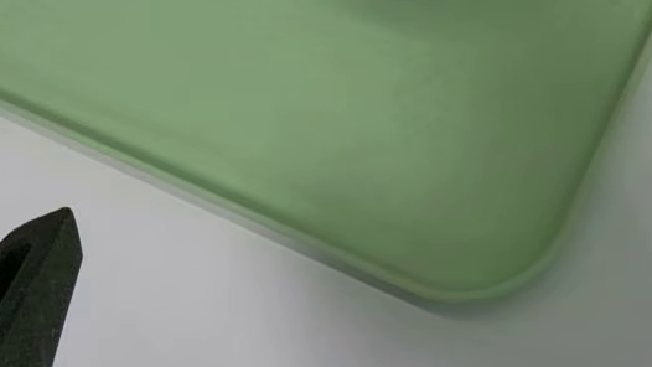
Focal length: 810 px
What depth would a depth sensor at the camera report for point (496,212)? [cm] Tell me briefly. About 25.3 cm from the camera.
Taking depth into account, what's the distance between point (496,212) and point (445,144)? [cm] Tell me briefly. I'd say 2.9 cm.
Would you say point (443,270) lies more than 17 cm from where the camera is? yep
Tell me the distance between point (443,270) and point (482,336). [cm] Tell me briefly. Just about 2.4 cm.
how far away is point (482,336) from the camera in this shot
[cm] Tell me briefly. I'd estimate 24.4 cm.
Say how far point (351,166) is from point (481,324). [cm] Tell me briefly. Just about 6.9 cm.
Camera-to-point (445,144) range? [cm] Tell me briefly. 26.5 cm from the camera.
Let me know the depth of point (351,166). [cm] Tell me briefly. Estimated at 27.5 cm.
